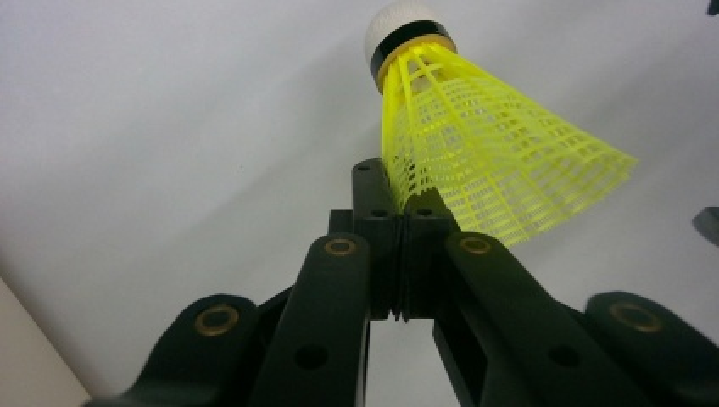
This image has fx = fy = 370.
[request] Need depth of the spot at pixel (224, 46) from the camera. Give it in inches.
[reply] The z-distance from the camera to the spot at pixel (224, 46) is 6.6 inches.
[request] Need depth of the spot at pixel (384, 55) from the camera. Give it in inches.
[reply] The z-distance from the camera to the spot at pixel (384, 55) is 3.9 inches.
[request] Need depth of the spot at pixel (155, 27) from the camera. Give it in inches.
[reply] The z-distance from the camera to the spot at pixel (155, 27) is 6.6 inches.
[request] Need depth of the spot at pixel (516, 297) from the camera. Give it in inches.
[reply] The z-distance from the camera to the spot at pixel (516, 297) is 2.5 inches.
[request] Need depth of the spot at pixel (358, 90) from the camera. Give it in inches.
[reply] The z-distance from the camera to the spot at pixel (358, 90) is 6.7 inches.
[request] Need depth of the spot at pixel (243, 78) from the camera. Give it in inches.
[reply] The z-distance from the camera to the spot at pixel (243, 78) is 6.6 inches.
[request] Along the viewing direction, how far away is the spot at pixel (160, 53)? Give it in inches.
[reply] The estimated depth of the spot at pixel (160, 53) from the camera is 6.5 inches.
